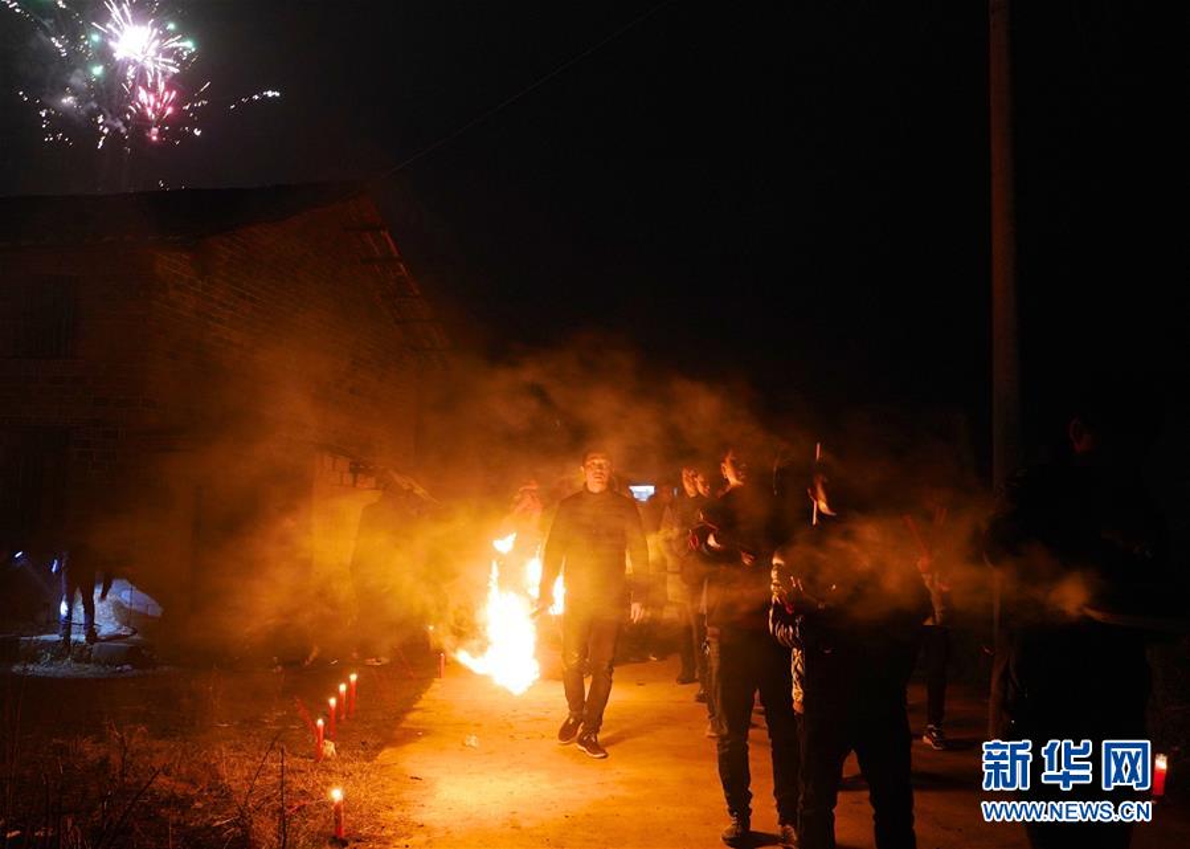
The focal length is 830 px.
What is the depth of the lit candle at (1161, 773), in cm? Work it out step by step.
Edge pixels: (1162, 752), (1158, 799)
Actual size ≈ 27.6 cm
Apparent size = √((1162 - 1158)² + (799 - 752)²) = 47 px
Distance from the camera = focal length × actual size / apparent size = 830 × 27.6 / 47 = 487.4 cm
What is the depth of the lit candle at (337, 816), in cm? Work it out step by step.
Edge pixels: (337, 787), (337, 840)
Actual size ≈ 29.2 cm
Apparent size = 840 - 787 = 53 px
Distance from the camera = focal length × actual size / apparent size = 830 × 29.2 / 53 = 457.3 cm
